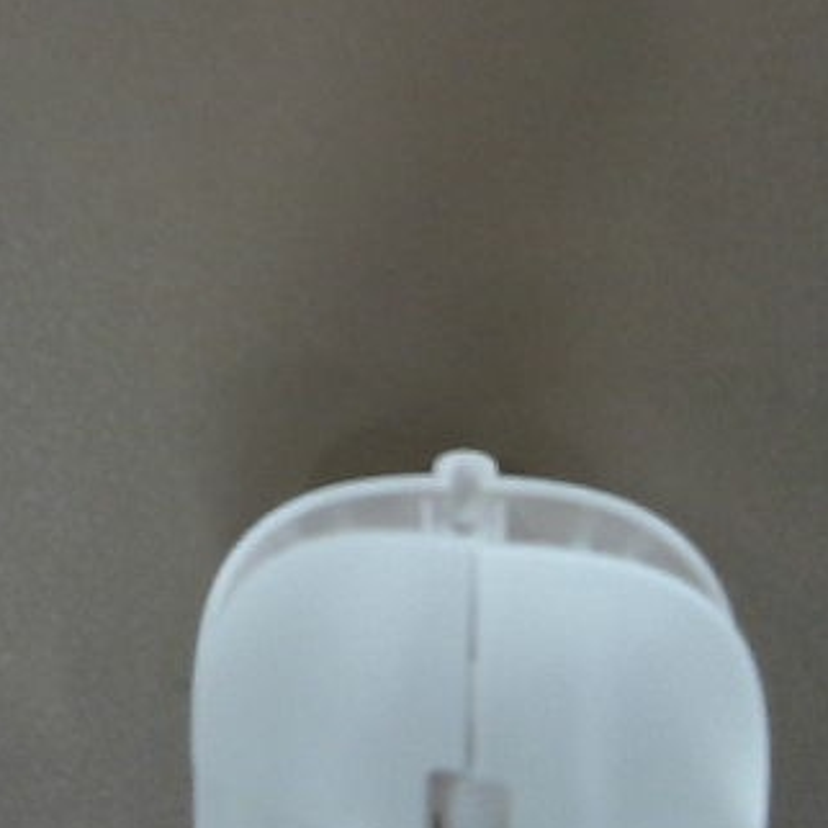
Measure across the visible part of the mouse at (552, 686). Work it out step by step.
Actual size: about 6.1 cm
Endpoints: (191, 686), (762, 686)
Size in the image = 762 - 191 = 571 px
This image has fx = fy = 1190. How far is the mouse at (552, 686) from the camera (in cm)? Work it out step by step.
Depth = focal length * actual size / size in the image = 1190 * 6.1 / 571 = 12.7 cm
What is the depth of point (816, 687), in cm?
13.7
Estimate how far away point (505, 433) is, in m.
0.127
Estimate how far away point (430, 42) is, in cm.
11.1
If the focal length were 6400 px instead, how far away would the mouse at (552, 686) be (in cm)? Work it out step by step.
Depth = focal length * actual size / size in the image = 6400 * 6.1 / 571 = 68.4 cm
